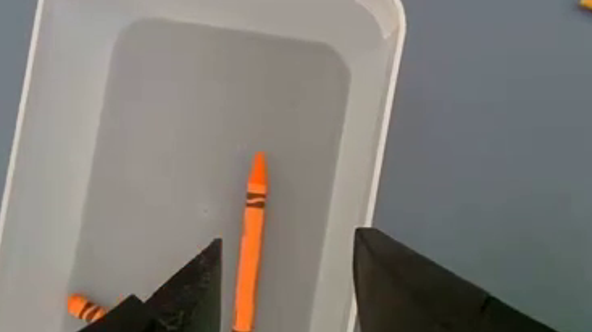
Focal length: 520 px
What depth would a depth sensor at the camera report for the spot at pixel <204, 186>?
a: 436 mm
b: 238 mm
b: 238 mm
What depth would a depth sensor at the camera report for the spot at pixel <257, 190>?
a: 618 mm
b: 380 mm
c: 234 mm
c: 234 mm
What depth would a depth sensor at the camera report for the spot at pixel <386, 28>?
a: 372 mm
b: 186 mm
b: 186 mm
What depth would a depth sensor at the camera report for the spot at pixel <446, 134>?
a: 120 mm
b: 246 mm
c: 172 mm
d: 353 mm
b: 246 mm
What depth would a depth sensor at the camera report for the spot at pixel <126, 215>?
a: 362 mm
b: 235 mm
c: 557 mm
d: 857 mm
b: 235 mm
